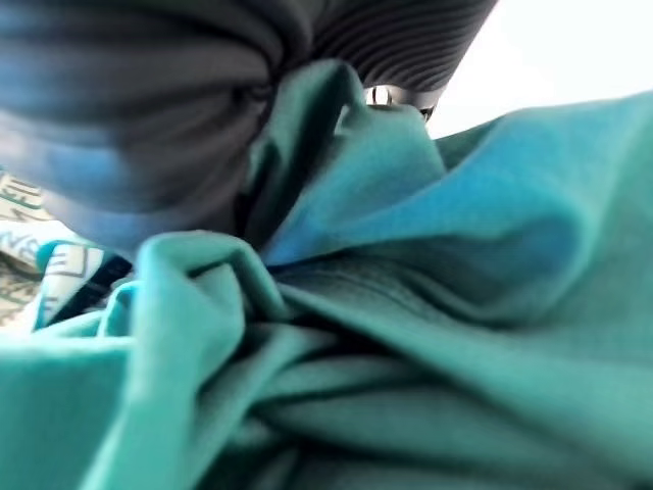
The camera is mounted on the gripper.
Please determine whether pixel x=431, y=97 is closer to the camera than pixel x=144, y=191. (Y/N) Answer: N.
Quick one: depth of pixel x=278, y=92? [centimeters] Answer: 6.8
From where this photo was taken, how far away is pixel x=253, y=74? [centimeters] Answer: 6.1
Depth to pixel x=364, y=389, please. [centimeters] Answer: 6.3
